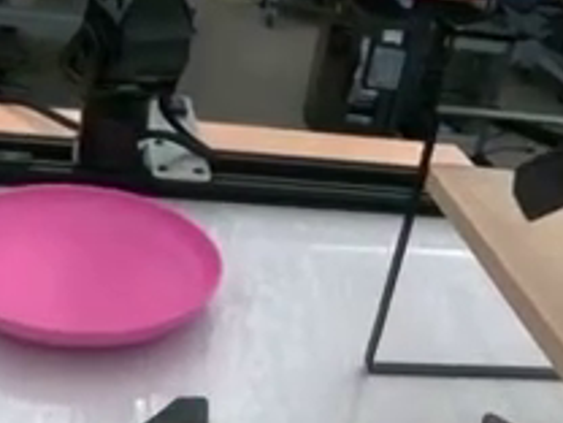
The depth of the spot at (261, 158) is 77.1 centimetres.
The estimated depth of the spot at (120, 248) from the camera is 61.5 centimetres.
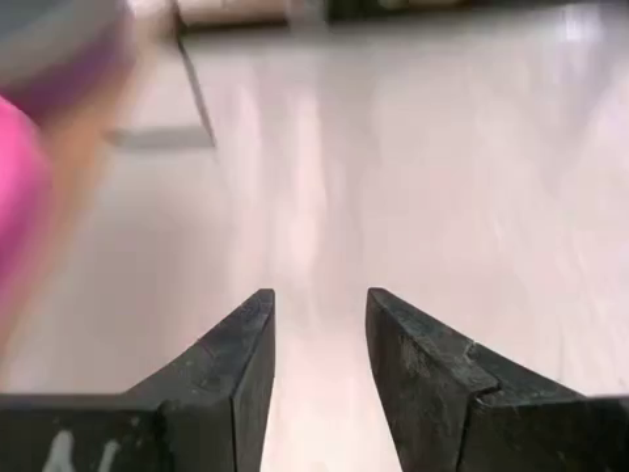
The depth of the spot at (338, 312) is 33.8 centimetres.
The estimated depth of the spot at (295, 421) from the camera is 28.6 centimetres.
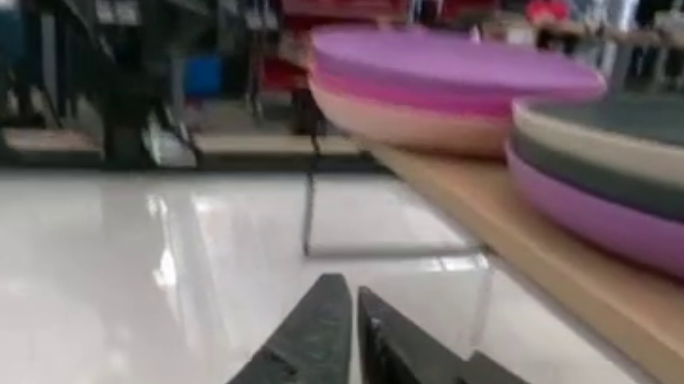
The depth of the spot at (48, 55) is 249.1 centimetres.
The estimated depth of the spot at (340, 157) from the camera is 79.9 centimetres.
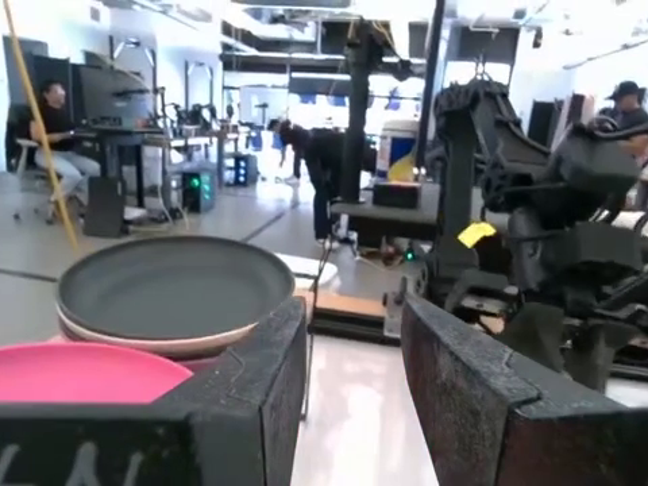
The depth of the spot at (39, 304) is 254.2 centimetres.
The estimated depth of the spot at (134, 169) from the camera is 431.5 centimetres.
